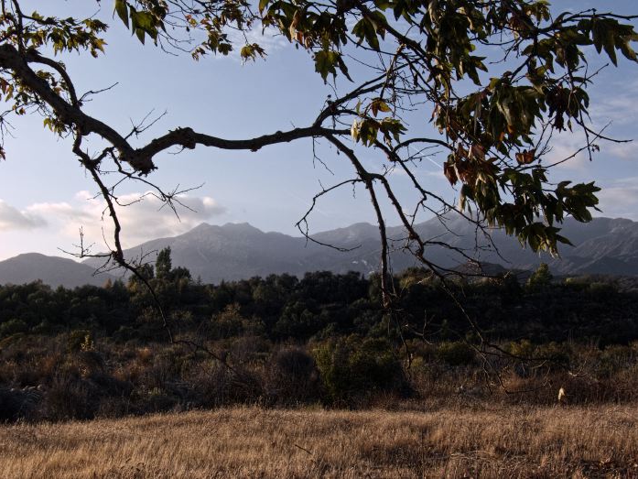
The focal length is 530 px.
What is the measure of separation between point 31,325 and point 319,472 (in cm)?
2127

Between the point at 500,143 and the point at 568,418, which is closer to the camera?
the point at 500,143

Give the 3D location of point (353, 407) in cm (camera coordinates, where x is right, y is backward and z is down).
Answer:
(79, -1217, 382)

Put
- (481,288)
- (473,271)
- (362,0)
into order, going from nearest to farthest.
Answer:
(362,0)
(473,271)
(481,288)

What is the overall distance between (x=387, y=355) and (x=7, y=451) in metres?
8.73

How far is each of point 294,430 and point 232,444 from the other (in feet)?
4.24

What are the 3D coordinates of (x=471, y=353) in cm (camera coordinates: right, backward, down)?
(430, -1503, 322)

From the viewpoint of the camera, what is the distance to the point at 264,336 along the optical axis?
844 inches

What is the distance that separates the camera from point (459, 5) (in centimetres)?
204

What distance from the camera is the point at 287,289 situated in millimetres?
27608

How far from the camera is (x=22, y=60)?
293cm

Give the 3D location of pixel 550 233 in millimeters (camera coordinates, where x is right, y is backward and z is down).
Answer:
(845, -1949, -23)

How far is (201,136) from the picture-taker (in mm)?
2941

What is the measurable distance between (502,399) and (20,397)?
10686mm

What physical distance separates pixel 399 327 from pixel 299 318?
2088 cm

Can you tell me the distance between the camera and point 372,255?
326cm

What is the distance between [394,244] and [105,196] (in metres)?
1.70

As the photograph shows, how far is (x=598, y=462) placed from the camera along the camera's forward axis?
617cm

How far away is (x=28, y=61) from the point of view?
11.3 ft

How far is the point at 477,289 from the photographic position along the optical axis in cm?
2363

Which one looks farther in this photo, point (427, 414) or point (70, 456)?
point (427, 414)

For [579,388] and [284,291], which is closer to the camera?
[579,388]

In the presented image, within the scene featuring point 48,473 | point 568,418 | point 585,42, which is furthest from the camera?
point 568,418
